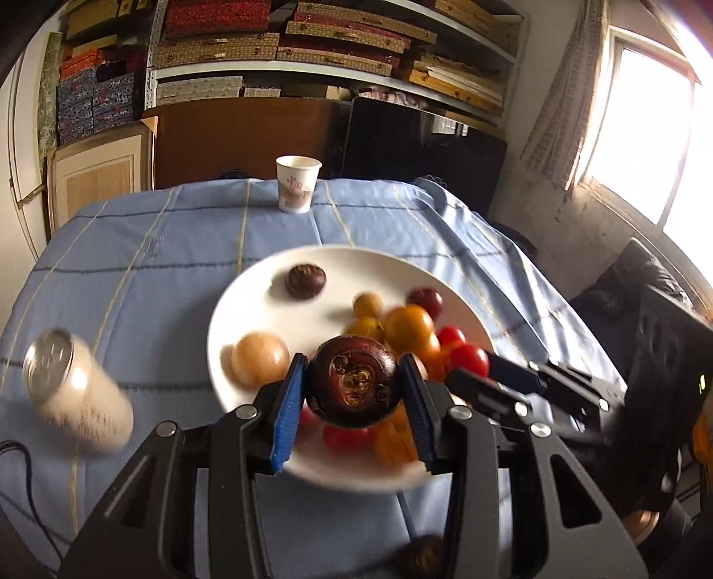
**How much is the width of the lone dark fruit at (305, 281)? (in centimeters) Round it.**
4 cm

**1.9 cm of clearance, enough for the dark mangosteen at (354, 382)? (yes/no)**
No

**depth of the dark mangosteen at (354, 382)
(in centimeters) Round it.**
11 cm

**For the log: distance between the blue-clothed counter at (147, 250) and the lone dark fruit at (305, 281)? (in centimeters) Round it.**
24 cm

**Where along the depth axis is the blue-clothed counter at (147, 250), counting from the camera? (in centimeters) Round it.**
30 cm

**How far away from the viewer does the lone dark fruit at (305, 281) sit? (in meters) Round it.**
0.27 m

